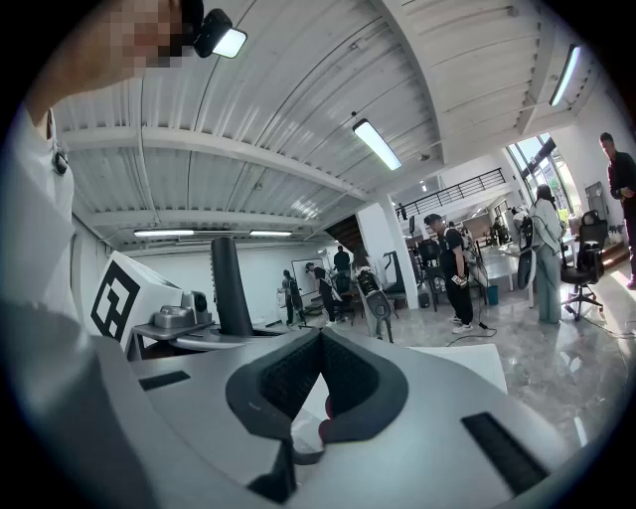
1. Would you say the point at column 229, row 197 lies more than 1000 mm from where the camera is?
Yes.
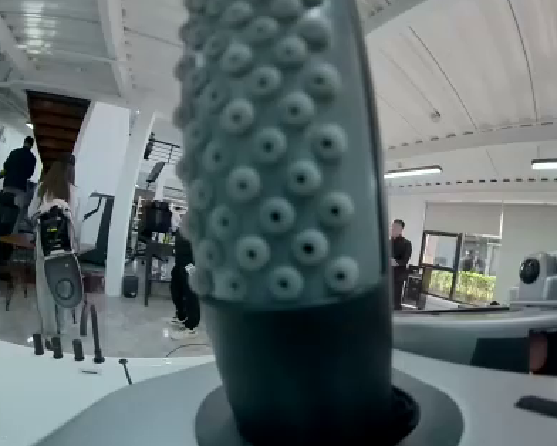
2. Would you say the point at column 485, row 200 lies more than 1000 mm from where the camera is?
Yes.
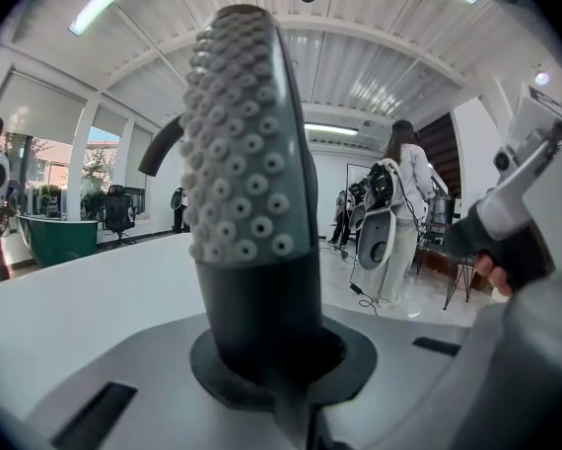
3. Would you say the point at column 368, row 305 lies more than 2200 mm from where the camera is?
No.
